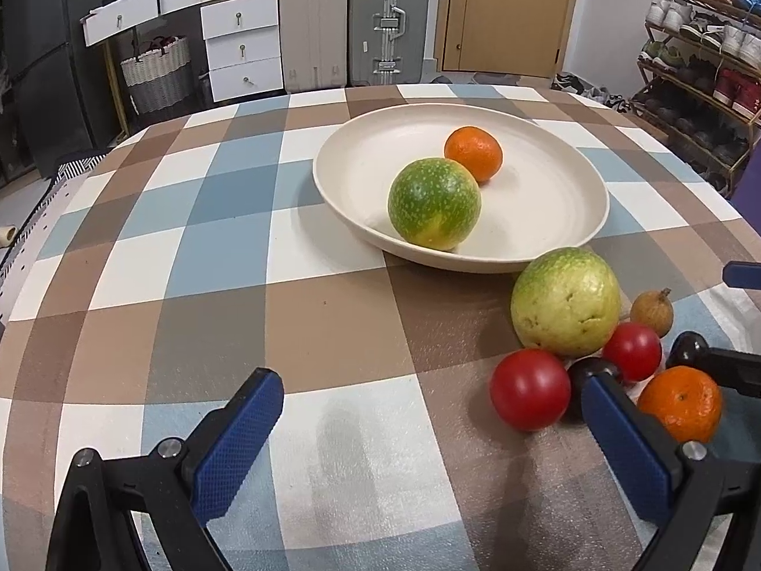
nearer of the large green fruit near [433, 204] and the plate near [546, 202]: large green fruit
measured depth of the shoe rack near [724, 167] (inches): 41.1
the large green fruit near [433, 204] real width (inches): 1.8
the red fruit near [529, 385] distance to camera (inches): 4.7
